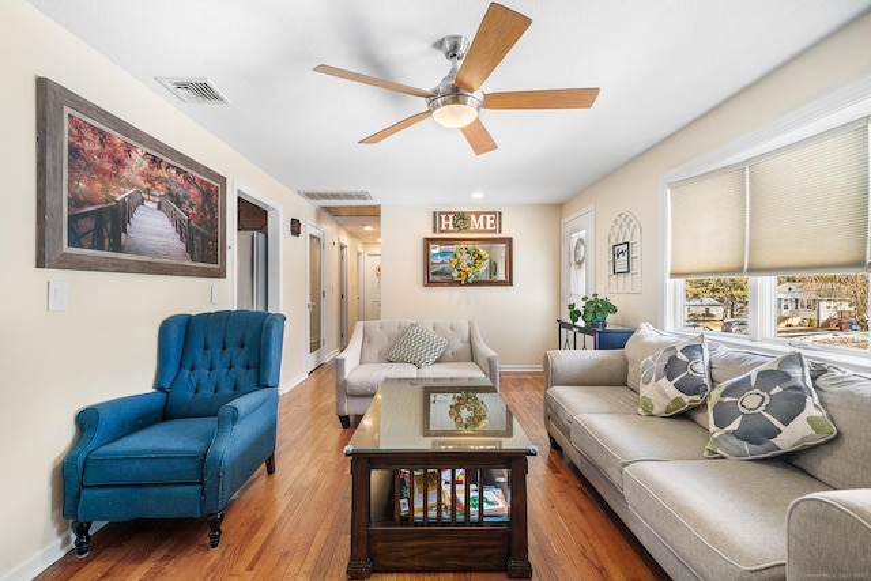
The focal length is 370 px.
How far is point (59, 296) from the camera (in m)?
1.642
